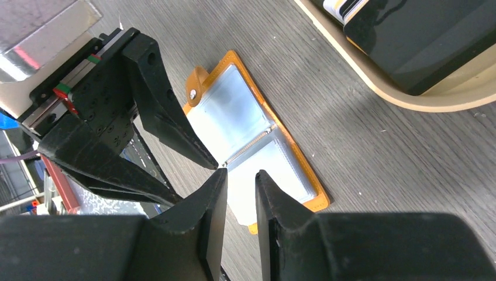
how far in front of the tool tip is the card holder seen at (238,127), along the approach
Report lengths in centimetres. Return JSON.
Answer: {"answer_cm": 8.2}
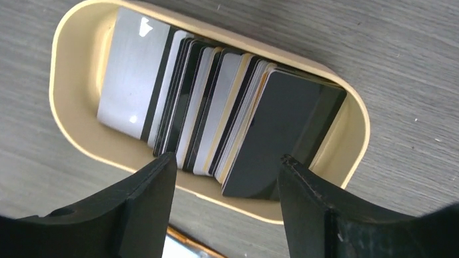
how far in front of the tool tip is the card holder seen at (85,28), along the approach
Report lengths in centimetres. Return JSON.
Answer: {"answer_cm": 8.1}
